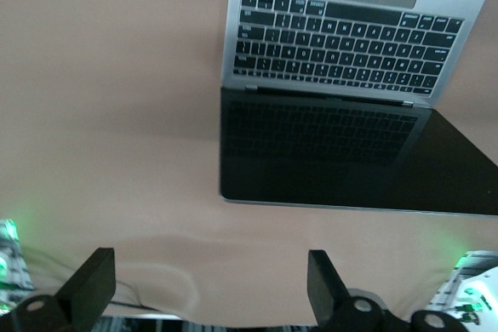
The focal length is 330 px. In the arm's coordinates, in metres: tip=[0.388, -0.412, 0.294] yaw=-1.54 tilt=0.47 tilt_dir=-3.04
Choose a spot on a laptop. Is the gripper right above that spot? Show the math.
Laptop: at (345, 40)
Spot straight below the gripper: (215, 57)
Gap right in the image ≈ 0.161 m
Gap up in the image ≈ 0.017 m
Image right, in the arm's axes = (cos(yaw), sin(yaw)) = (cos(-1.54), sin(-1.54)) = (0.031, -1.000)
Image up, in the arm's axes = (-sin(yaw), cos(yaw)) = (1.000, 0.031)
Move = gap right × image right + gap up × image up = 0.161 × (0.031, -1.000) + 0.017 × (1.000, 0.031) = (0.022, -0.160) m
Goal = tip + move = (0.388, -0.412) + (0.022, -0.160) = (0.410, -0.572) m
Distance to move = √(0.022² + (-0.160)²) = 0.162 m
Lined up (within 0.02 m)? 0.162 ≥ 0.02, so no
